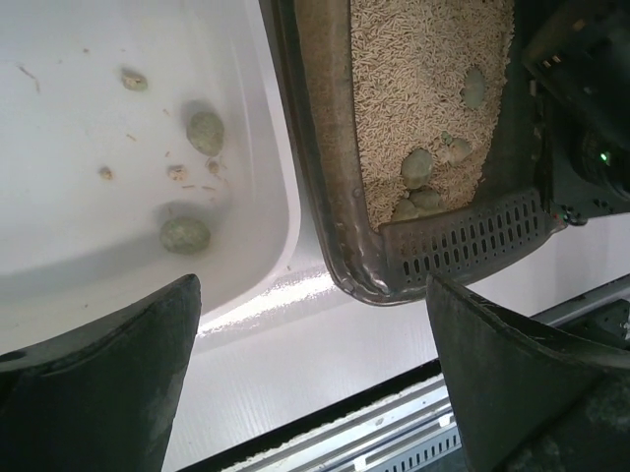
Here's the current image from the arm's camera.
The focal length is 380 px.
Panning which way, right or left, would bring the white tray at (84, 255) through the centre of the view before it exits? left
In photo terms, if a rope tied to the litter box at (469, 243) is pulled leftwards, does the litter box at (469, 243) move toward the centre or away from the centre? toward the centre
